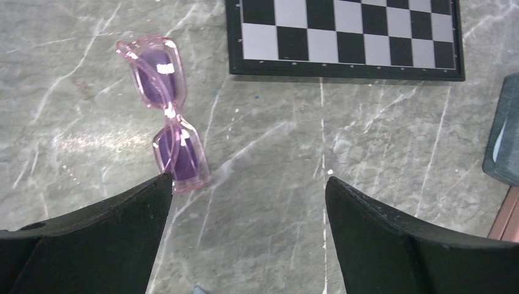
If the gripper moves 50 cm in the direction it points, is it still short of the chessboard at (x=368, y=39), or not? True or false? False.
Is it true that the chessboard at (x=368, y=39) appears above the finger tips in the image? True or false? True.
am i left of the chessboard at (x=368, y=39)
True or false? True.
